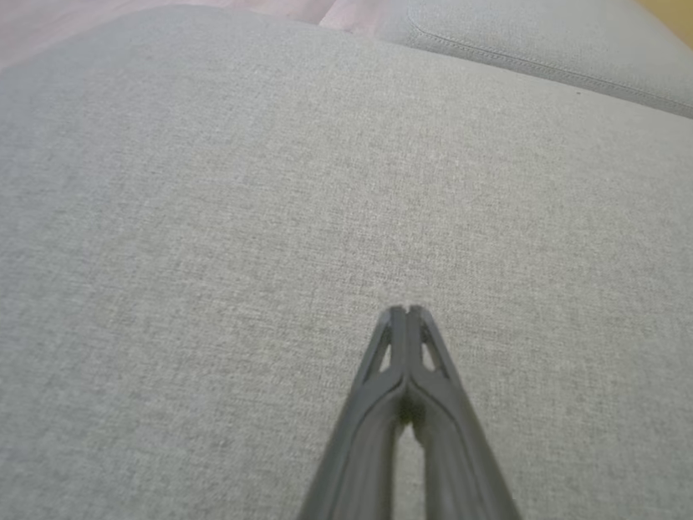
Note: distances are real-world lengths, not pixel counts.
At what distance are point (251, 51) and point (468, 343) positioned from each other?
265mm

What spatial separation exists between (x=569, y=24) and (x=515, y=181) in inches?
19.50

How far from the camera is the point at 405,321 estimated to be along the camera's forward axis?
9.4cm

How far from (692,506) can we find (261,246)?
0.605 feet

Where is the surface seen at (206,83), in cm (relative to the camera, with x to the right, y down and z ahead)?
(-8.3, -10.7, 26.4)

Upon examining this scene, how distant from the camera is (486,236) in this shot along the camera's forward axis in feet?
0.611

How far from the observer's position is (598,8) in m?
0.627

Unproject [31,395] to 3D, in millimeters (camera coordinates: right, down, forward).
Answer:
(-96, 41, 133)

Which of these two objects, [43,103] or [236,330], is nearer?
[236,330]

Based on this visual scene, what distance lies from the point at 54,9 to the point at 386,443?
159.2 centimetres

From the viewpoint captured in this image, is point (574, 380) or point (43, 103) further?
point (43, 103)

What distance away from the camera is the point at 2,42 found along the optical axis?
1074 millimetres

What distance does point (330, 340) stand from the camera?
0.148 m

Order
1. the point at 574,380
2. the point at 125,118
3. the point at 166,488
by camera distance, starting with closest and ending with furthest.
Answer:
the point at 166,488
the point at 574,380
the point at 125,118

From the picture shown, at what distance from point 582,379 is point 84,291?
0.185m

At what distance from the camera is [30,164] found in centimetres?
20.3

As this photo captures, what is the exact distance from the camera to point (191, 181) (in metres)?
0.197

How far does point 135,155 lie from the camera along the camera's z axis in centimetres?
20.9

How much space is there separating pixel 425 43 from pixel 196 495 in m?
0.554

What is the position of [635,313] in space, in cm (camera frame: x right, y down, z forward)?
(12.7, 2.3, 16.1)

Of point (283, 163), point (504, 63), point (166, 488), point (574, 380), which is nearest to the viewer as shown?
point (166, 488)

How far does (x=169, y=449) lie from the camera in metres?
0.125
